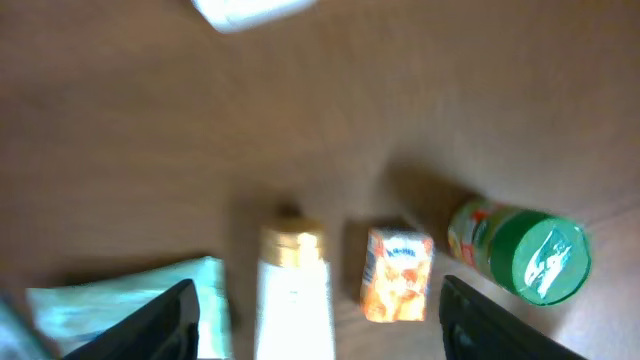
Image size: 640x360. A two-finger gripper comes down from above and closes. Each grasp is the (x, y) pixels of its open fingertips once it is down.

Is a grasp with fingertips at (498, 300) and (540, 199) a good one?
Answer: Yes

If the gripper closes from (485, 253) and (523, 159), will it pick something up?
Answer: No

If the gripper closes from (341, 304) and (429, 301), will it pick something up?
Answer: Yes

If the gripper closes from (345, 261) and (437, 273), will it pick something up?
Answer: No

